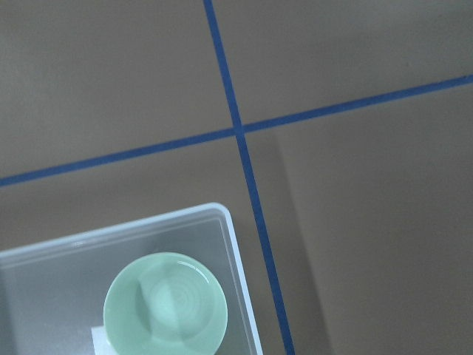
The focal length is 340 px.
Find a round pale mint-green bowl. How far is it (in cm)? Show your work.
Location: (165, 307)
Endpoints: (104, 303), (225, 303)
Span in pixels = 225 - 104 = 121 px
Real span ≈ 12.1 cm
Depth = focal length · real span / span in pixels = 340 · 12.1 / 121 = 34.0 cm
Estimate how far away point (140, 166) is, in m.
0.40
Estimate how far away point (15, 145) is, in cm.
40.0
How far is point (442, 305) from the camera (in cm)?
37.3
